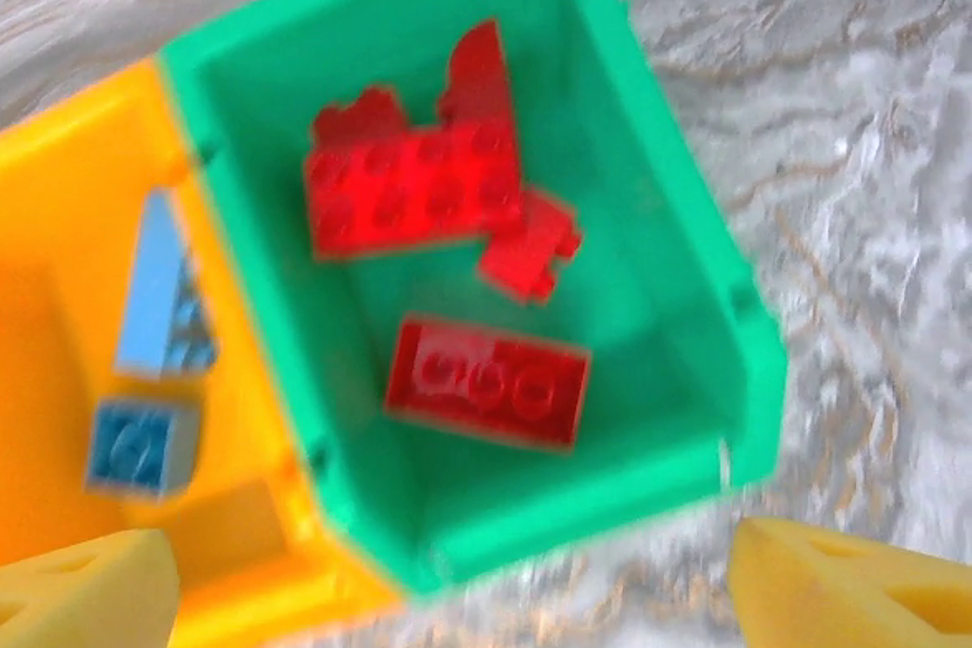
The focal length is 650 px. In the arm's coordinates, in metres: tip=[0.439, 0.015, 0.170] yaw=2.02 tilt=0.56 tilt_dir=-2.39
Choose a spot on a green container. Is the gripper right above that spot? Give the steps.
Green container: at (575, 517)
Where the gripper would land: (522, 446)
Gap right in the image ≈ 0.017 m
Gap up in the image ≈ -0.018 m
Image right, in the arm's axes = (cos(yaw), sin(yaw)) = (cos(2.02), sin(2.02)) = (-0.434, 0.901)
Image up, in the arm's axes = (-sin(yaw), cos(yaw)) = (-0.901, -0.434)
Move = gap right × image right + gap up × image up = 0.017 × (-0.434, 0.901) + (-0.018) × (-0.901, -0.434) = (0.009, 0.023) m
Target = tip + move = (0.439, 0.015) + (0.009, 0.023) = (0.448, 0.038) m
Distance to move = √(0.009² + 0.023²) = 0.025 m
Lined up (within 0.02 m)? 0.025 ≥ 0.02, so no
